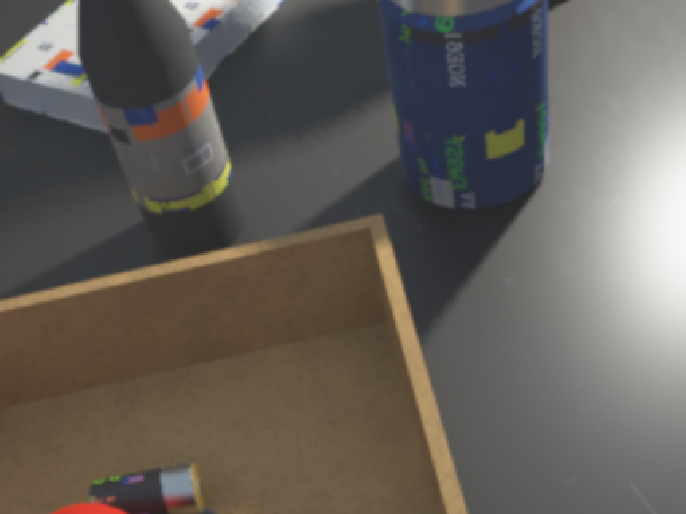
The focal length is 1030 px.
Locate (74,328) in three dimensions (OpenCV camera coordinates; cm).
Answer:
(-13.8, 3.7, 52.6)

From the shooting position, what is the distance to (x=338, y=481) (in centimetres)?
49.6

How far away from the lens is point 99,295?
51.3 centimetres

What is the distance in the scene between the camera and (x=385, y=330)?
558mm

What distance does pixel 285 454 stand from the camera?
51.1cm

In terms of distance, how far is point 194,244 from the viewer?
613 mm

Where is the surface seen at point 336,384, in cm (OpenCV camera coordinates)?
(-0.3, 6.6, 53.7)

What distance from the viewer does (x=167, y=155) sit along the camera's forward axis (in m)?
0.565

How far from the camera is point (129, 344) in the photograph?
1.776 ft

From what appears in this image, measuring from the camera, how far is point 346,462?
1.649 feet

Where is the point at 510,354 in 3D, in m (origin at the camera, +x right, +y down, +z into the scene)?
(0.087, 0.050, 0.538)

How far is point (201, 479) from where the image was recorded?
1.667 ft
